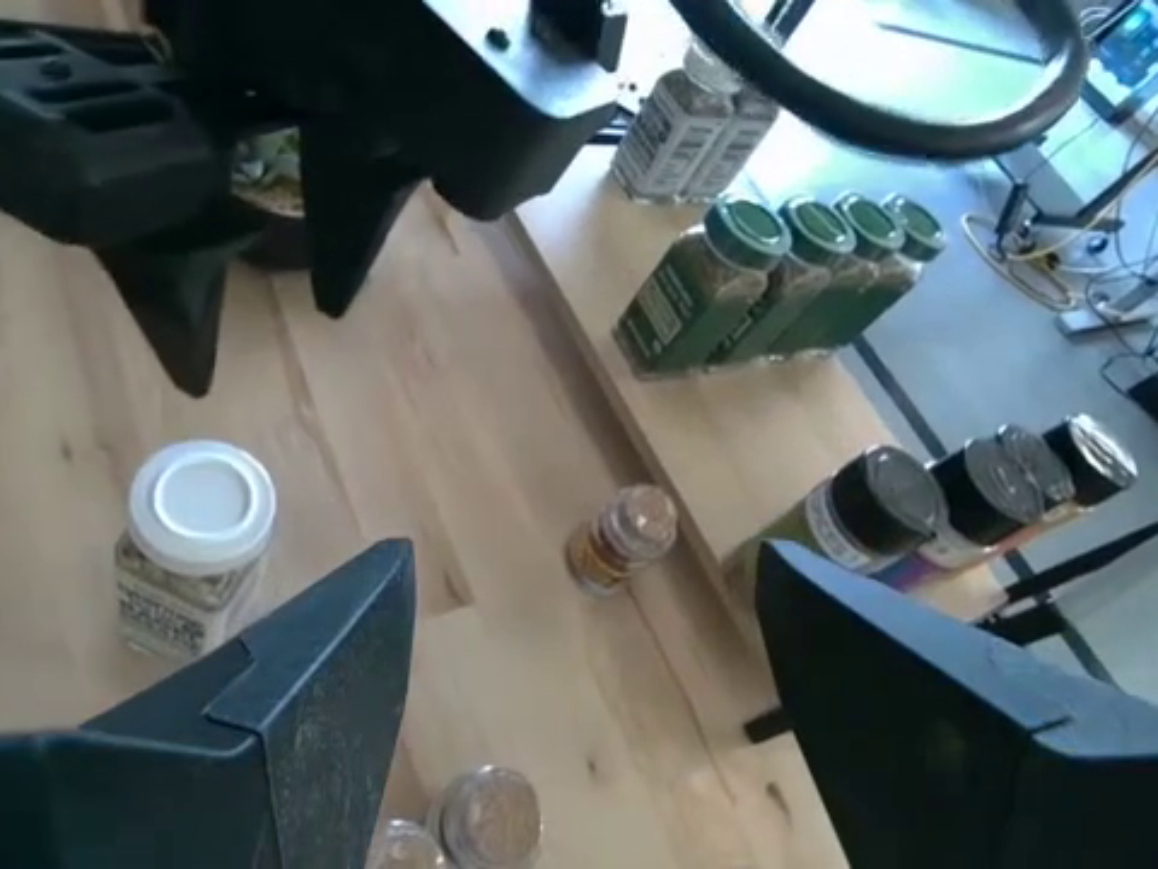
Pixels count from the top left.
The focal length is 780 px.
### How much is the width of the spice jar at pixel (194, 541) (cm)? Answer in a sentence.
The width of the spice jar at pixel (194, 541) is 4.1 cm.

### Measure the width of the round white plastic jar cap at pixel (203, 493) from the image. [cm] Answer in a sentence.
The span of the round white plastic jar cap at pixel (203, 493) from edge to edge is 4.3 cm.

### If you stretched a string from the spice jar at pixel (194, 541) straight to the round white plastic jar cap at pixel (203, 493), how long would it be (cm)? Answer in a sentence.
The spice jar at pixel (194, 541) and the round white plastic jar cap at pixel (203, 493) are 1.7 cm apart.

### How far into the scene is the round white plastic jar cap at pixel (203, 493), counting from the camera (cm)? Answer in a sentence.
In camera coordinates, the round white plastic jar cap at pixel (203, 493) has a depth of 25.1 cm.

